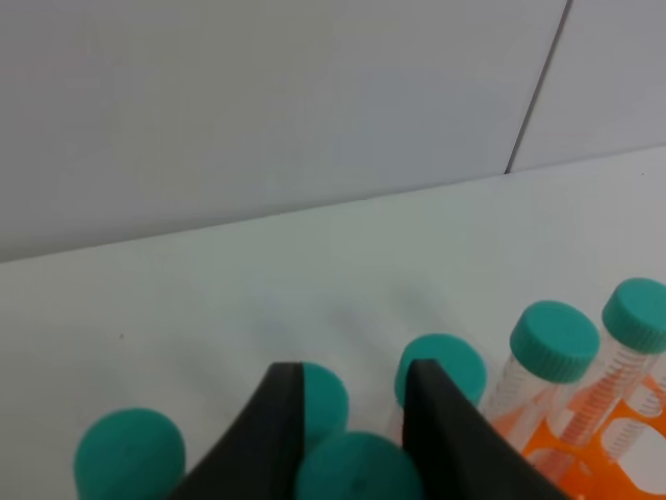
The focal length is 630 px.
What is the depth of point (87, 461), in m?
0.125
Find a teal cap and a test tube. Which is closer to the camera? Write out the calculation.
Teal cap: at (130, 455), depth ≈ 12.7 cm
Test tube: at (554, 338), depth ≈ 17.8 cm
Comparison: 12.7 < 17.8
Closer: teal cap
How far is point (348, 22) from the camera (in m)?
0.352
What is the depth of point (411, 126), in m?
0.427
